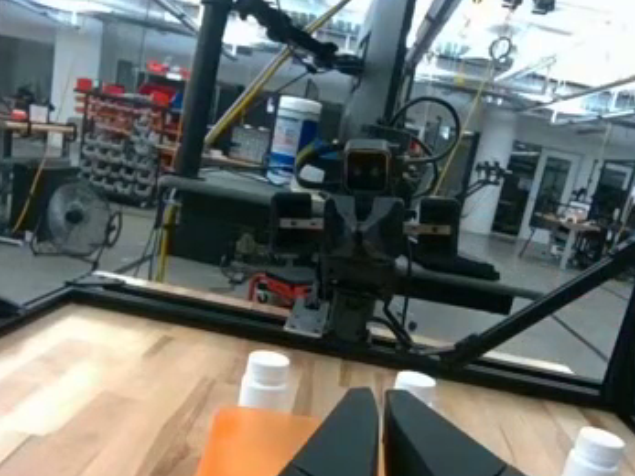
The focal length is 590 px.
Query: how far is the hand from the bottle at (268, 370) at the finger tips
Result: 13.5 in
